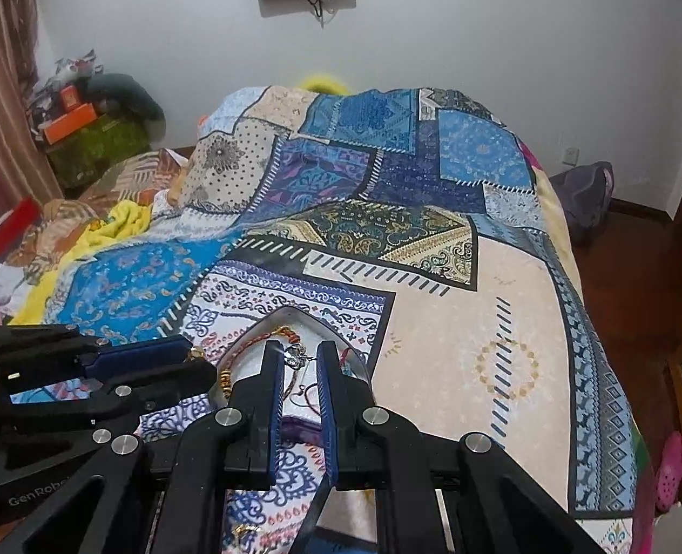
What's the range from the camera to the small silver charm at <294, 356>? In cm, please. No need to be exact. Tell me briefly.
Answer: 22 cm, roughly.
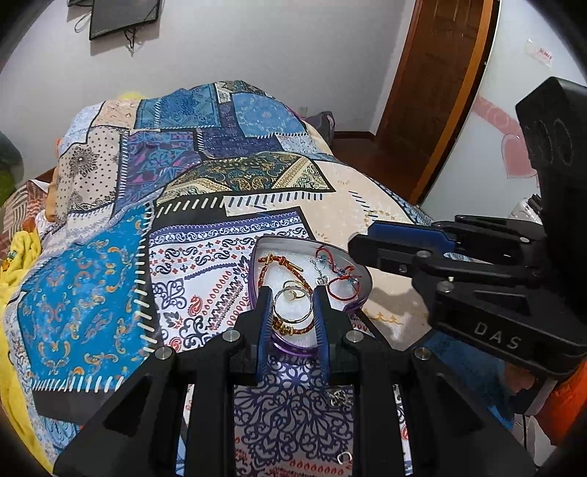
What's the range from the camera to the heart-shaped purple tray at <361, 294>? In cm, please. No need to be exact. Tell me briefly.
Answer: 17 cm, roughly.
